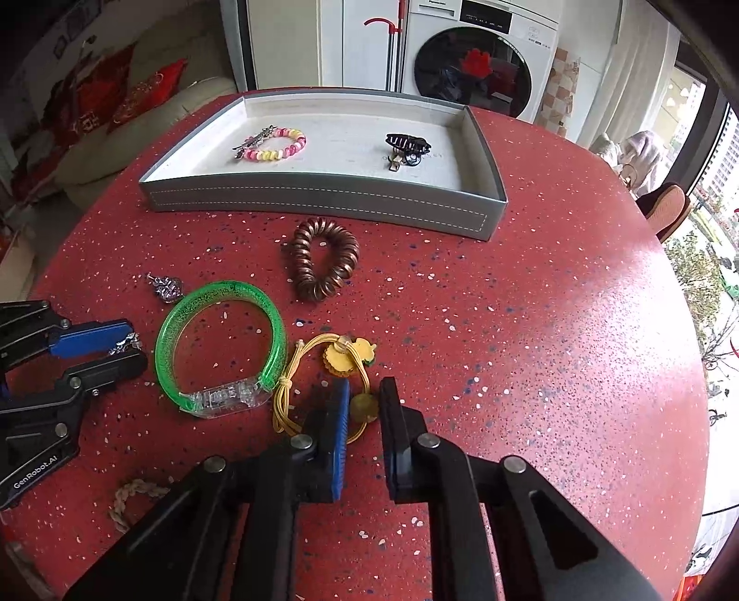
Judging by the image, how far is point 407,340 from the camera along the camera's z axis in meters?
0.144

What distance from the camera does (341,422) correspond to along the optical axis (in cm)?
9.1

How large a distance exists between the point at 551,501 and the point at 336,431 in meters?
0.068

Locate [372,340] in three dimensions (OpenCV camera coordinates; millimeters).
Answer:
(5, 13, 144)

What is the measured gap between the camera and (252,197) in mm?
178

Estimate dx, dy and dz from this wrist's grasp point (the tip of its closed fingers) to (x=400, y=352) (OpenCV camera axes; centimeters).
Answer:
(1.8, -1.8, 1.1)

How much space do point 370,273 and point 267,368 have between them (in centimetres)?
8.1

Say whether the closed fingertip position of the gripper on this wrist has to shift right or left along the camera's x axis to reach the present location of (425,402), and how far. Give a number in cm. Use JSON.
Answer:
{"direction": "right", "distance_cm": 2.9}

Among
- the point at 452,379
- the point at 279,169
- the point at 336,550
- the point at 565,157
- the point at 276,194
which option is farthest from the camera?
the point at 565,157

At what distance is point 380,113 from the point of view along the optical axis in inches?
11.07

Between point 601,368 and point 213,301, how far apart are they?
0.815 ft

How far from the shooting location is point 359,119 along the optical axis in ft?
0.905

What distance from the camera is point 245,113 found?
0.288 metres

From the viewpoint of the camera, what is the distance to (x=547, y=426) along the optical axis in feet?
0.394

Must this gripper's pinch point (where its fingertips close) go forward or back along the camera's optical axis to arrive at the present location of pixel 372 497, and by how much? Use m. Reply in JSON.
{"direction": "back", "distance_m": 0.023}

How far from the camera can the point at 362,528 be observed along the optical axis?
0.324 feet

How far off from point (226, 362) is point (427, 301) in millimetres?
114

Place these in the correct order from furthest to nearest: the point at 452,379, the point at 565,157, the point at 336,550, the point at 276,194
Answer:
1. the point at 565,157
2. the point at 276,194
3. the point at 452,379
4. the point at 336,550

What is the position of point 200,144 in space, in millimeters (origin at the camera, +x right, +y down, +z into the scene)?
(-177, -188, 232)

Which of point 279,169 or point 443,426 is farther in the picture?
point 279,169

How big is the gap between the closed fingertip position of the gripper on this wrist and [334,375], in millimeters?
17

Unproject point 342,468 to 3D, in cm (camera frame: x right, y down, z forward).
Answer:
(-0.6, 4.6, 7.8)

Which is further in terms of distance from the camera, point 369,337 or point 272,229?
point 272,229

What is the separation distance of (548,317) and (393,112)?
286 mm

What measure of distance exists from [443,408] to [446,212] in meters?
0.117

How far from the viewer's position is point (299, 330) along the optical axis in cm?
14.6
